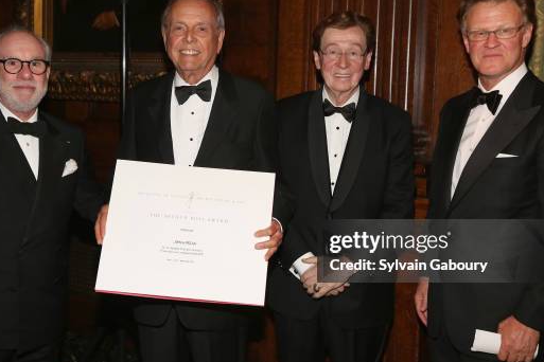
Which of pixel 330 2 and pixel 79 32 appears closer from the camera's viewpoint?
pixel 330 2

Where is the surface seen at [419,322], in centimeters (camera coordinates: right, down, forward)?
(80, 77, 340)

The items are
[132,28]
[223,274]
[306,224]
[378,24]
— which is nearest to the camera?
[223,274]

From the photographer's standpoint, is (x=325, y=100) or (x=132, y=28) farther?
(x=132, y=28)

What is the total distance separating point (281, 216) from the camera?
259cm

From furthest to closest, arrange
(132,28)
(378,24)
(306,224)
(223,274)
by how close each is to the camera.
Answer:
(132,28) > (378,24) > (306,224) > (223,274)

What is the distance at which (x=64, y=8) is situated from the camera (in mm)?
4619

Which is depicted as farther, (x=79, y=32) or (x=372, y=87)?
(x=79, y=32)

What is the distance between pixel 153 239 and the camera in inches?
92.9

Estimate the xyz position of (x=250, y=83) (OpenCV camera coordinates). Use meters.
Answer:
(-0.09, -0.43, 2.71)

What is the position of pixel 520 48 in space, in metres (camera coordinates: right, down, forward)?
(0.97, -0.52, 2.45)

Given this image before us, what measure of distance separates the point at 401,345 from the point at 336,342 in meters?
0.87

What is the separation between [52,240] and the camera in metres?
2.66

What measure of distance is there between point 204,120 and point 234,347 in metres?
0.98

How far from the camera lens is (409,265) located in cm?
338

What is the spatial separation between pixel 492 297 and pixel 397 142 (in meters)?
0.79

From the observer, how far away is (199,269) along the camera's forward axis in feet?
7.66

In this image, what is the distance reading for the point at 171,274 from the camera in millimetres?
2335

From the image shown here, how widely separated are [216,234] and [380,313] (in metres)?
0.90

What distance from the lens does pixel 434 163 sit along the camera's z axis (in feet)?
8.84

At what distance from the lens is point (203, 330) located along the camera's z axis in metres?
2.54

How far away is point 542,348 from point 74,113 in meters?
3.64

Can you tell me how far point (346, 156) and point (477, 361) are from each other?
100 centimetres
